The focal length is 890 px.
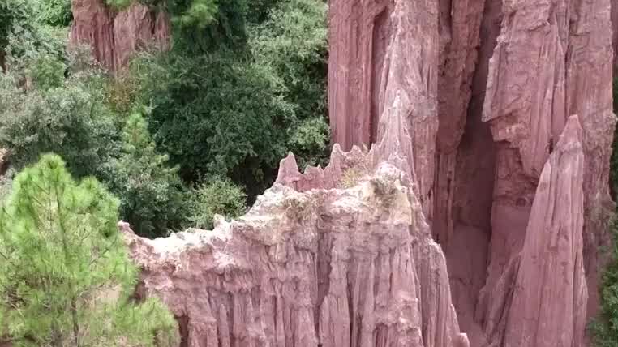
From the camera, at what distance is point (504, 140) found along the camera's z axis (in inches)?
796

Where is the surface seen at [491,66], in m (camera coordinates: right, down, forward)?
(3.98, -2.33, 19.43)

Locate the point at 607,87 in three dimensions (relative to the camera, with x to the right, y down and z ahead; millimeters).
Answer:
(6665, -1931, 19849)

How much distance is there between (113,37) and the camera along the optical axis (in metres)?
26.7

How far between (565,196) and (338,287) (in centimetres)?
757

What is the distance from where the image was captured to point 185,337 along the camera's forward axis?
12532mm

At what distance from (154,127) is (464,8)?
8.38 meters

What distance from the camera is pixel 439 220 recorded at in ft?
70.5

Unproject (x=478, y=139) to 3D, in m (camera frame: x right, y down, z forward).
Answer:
(4.18, -0.83, 21.96)

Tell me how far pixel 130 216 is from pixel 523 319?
30.0ft

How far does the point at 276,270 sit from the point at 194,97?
1110 cm

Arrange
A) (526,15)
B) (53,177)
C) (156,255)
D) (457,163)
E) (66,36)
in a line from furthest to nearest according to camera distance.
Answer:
(66,36) → (457,163) → (526,15) → (156,255) → (53,177)

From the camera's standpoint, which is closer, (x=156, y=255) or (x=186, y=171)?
(x=156, y=255)

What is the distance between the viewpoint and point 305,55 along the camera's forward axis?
79.0 feet

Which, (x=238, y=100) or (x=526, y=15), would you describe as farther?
(x=238, y=100)

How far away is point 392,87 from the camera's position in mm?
18420

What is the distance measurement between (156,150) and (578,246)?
1045 cm

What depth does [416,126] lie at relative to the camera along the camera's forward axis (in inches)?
751

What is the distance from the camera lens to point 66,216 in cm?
1011

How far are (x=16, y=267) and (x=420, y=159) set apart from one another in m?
11.2

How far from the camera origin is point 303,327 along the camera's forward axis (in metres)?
12.9

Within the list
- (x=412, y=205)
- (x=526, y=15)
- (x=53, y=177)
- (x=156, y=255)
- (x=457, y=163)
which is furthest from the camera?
(x=457, y=163)

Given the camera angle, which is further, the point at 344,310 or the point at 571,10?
the point at 571,10
